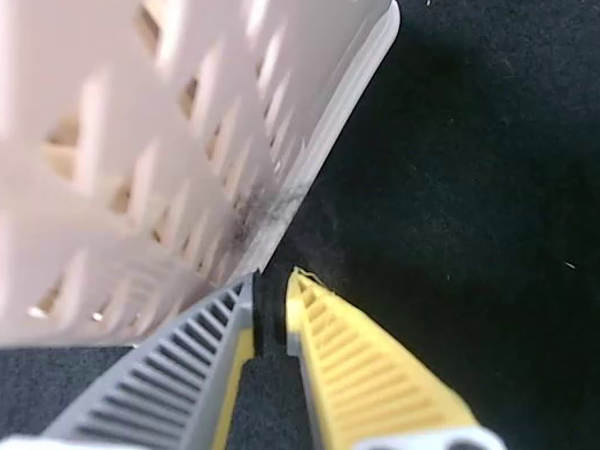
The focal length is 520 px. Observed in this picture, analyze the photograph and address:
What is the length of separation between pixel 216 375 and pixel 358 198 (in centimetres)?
8.6

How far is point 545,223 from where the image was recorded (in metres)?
0.163

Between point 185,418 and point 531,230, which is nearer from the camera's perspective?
point 185,418

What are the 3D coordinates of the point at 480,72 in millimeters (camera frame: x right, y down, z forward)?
(60, -51, 175)

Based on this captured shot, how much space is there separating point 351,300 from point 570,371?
2.55 inches

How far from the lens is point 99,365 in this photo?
15.9 centimetres

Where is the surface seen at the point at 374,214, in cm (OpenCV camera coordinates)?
(2.4, -0.3, 16.6)

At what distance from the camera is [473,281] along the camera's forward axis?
160mm

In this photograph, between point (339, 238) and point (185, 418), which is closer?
point (185, 418)

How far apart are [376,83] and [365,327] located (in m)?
0.097

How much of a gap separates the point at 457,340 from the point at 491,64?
92 millimetres

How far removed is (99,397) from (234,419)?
7.3 cm

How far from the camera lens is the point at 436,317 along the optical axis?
15.8cm

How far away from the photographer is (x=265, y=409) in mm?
153

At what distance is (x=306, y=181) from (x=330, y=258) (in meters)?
0.026

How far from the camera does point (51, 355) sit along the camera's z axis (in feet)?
0.521

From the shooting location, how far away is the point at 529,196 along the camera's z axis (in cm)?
16.5

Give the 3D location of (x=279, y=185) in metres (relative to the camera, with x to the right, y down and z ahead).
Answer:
(-0.006, -0.012, 0.159)

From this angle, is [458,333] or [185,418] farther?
[458,333]

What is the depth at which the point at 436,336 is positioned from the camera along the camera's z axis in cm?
15.6

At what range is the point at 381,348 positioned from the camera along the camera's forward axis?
10.3 cm
